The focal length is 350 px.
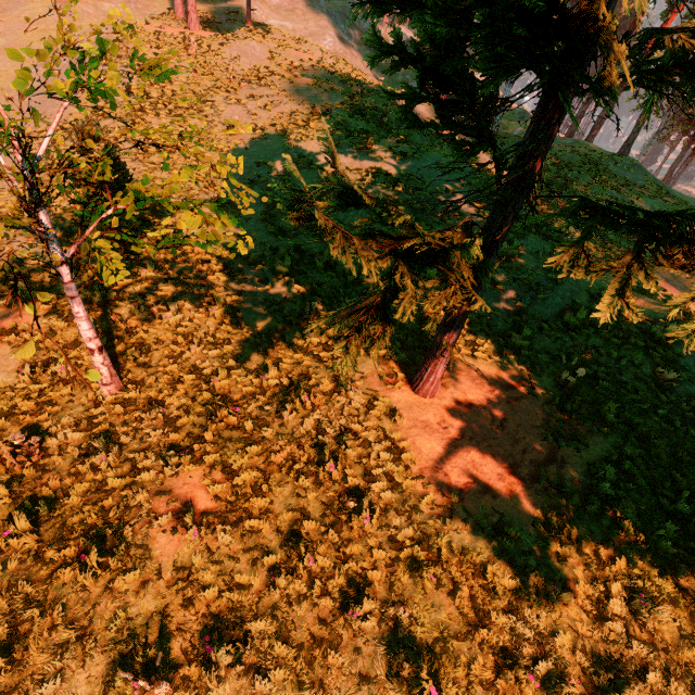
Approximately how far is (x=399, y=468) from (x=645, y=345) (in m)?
7.91

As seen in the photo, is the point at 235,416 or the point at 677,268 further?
the point at 235,416

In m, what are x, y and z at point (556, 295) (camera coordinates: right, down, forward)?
(6.45, -1.59, 10.72)

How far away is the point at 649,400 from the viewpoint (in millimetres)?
8328

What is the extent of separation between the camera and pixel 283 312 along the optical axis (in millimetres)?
10086

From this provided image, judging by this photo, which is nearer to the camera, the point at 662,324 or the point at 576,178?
the point at 662,324

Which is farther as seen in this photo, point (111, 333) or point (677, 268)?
point (111, 333)

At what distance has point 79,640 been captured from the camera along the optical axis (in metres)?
4.61

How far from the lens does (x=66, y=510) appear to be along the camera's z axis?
19.1 ft

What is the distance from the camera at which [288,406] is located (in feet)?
23.7

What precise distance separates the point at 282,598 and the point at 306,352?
5.26 meters

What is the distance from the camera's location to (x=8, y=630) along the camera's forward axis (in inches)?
180

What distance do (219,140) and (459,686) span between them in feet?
63.7

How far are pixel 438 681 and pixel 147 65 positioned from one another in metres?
10.7

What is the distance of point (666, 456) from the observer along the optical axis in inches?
293

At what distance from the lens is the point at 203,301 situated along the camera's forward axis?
10.3 m

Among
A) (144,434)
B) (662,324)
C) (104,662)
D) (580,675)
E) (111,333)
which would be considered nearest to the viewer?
(104,662)

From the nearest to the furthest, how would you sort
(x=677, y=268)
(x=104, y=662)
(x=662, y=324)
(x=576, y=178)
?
(x=677, y=268), (x=104, y=662), (x=662, y=324), (x=576, y=178)

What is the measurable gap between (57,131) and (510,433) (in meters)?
20.7

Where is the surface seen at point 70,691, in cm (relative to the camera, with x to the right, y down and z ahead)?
(-344, 426, 431)

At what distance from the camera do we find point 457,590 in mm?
5293

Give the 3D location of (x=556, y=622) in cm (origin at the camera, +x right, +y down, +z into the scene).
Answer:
(319, 421, 531)

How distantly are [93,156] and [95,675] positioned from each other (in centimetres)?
1673
